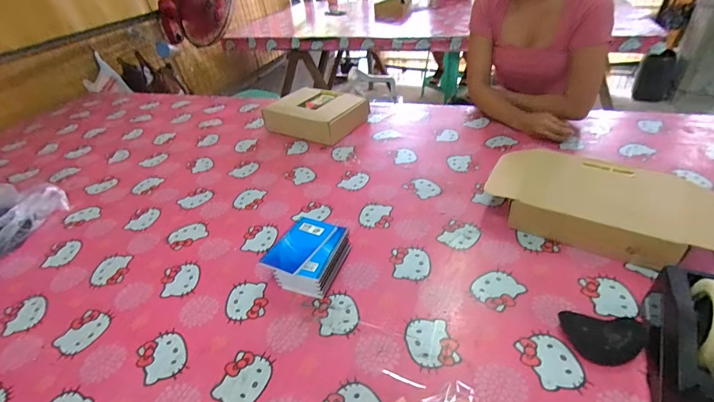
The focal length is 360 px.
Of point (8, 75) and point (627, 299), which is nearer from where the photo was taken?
point (627, 299)

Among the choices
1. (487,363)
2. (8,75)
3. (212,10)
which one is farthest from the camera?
(212,10)

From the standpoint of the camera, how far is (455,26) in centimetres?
220.7

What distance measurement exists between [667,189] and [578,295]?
275mm

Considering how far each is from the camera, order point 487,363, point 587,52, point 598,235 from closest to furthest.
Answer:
point 487,363
point 598,235
point 587,52

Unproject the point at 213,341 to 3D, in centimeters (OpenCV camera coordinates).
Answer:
(-23.3, 22.6, 58.4)

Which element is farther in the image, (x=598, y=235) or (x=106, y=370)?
(x=598, y=235)

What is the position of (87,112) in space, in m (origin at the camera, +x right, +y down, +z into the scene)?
(-1.071, -0.350, 1.432)

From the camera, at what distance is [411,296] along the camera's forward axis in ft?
2.02

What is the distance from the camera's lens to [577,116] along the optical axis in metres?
1.00

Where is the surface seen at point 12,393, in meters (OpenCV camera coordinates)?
(-0.523, 0.292, 0.547)

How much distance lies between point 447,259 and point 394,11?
218.9 cm

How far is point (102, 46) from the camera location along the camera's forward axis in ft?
5.57

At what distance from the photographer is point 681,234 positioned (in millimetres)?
641

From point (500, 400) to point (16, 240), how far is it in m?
1.04

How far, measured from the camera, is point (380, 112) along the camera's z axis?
124.1 centimetres

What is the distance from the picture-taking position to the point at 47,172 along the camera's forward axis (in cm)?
118.6

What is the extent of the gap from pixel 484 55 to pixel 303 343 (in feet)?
3.23

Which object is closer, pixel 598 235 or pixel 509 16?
pixel 598 235

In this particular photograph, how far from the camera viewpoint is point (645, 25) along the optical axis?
5.982 feet

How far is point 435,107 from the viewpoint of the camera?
1.24 m

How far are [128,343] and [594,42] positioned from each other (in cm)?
122.4

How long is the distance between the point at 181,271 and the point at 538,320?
0.64 meters
